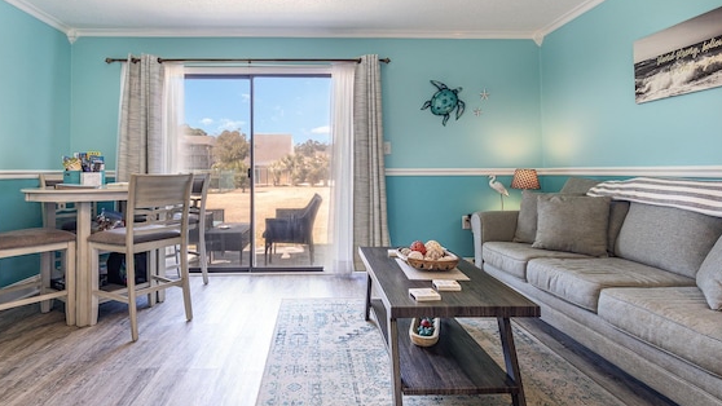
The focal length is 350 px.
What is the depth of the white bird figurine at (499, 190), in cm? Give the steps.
Opposite edges: (488, 177), (504, 209)
True size ~ 35.0 cm
Size in pixels = sqrt((504 - 488)**2 + (209 - 177)**2) = 36 px
Depth = focal length * true size / size in pixels = 350 * 35.0 / 36 = 340.3 cm
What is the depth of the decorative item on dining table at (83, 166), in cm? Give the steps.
Opposite edges: (63, 168), (104, 168)
True size ~ 28.9 cm
Size in pixels = 104 - 63 = 41 px
Depth = focal length * true size / size in pixels = 350 * 28.9 / 41 = 246.7 cm
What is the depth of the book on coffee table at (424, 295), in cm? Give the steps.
Opposite edges: (409, 295), (439, 294)
True size ~ 12.3 cm
Size in pixels = sqrt((439 - 409)**2 + (295 - 294)**2) = 30 px
Depth = focal length * true size / size in pixels = 350 * 12.3 / 30 = 143.5 cm
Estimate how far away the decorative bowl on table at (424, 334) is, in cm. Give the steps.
Opposite edges: (408, 332), (439, 332)
True size ~ 14.9 cm
Size in pixels = 439 - 408 = 31 px
Depth = focal length * true size / size in pixels = 350 * 14.9 / 31 = 168.2 cm
